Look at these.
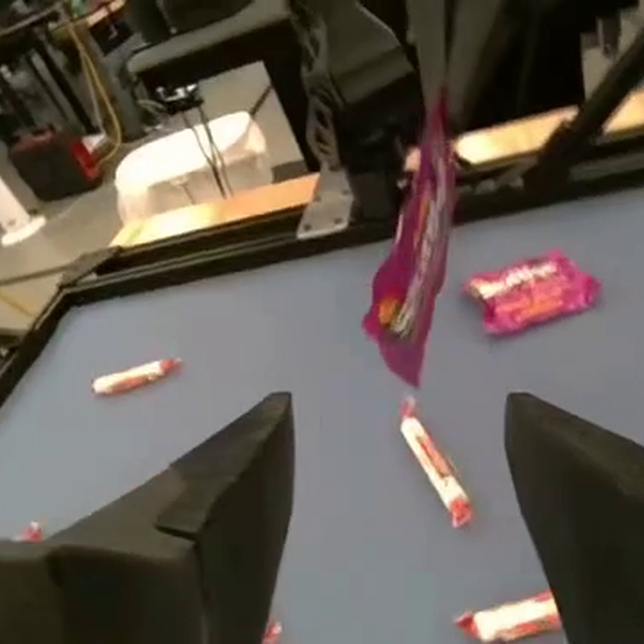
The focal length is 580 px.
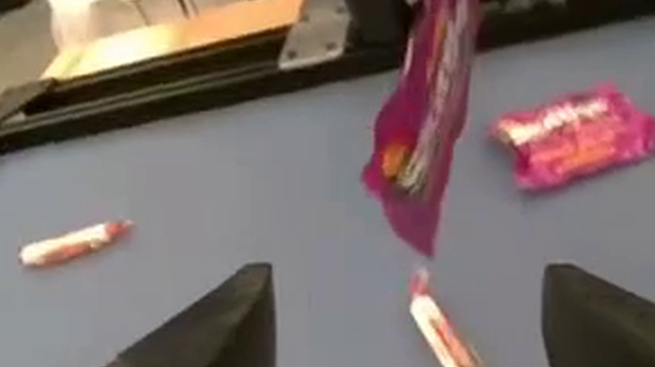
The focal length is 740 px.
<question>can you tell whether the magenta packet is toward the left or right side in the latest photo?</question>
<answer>Right.</answer>
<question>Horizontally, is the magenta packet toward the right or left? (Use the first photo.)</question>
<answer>Right.</answer>
